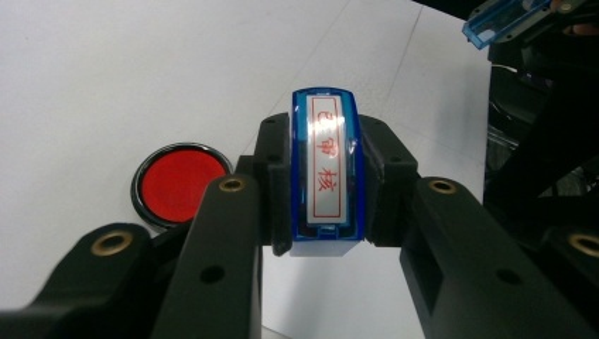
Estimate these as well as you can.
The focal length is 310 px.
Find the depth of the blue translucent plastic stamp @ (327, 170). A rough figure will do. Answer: 96 millimetres
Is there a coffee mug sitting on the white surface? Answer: No, there is no coffee mug on the white surface.
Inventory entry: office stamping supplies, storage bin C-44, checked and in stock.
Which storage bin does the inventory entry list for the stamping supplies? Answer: The entry lists storage bin C-44.
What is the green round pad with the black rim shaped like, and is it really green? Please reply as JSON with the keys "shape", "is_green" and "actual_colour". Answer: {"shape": "round", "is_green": false, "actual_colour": "red"}
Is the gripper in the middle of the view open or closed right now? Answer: It is closed around a blue plastic stamp.
